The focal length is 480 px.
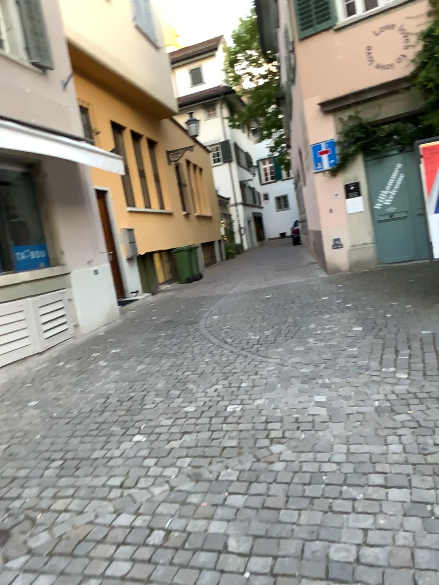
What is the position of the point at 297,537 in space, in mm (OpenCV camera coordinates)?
(342, 1089, 2100)

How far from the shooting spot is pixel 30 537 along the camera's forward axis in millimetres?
2377

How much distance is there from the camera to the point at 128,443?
3.26 metres

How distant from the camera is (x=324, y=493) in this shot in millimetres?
2396

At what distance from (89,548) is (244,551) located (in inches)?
28.3

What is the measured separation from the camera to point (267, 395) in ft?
12.5

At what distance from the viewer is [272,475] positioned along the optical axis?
2631 millimetres

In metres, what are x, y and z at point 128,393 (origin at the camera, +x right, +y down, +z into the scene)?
(-0.80, 0.94, 4.27)

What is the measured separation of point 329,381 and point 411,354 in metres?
0.89

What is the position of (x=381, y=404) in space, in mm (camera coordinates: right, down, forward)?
(1127, 817, 3338)

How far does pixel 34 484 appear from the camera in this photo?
2871 millimetres

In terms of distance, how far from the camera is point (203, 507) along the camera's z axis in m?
2.41

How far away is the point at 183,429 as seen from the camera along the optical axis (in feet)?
11.0

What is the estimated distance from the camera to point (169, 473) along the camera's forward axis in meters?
2.80

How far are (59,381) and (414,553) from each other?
12.3 ft

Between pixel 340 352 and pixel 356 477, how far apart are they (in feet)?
7.35
